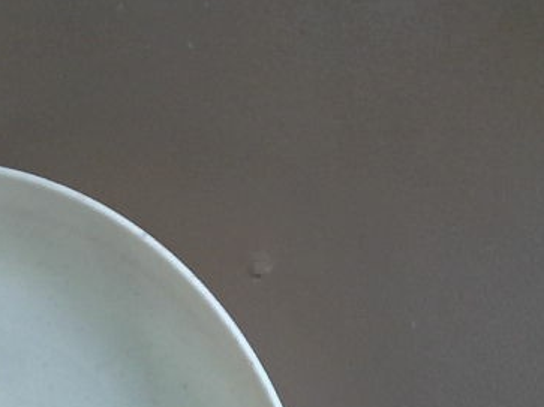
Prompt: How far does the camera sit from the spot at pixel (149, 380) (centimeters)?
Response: roughly 19.0 centimeters

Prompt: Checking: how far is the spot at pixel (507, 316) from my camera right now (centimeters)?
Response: roughly 18.5 centimeters

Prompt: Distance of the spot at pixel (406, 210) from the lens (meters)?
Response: roughly 0.192 meters

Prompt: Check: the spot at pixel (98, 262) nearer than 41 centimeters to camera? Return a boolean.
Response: true

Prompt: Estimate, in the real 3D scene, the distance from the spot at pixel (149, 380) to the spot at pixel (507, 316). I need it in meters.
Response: roughly 0.098 meters

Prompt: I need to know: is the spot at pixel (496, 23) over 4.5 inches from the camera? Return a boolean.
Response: true

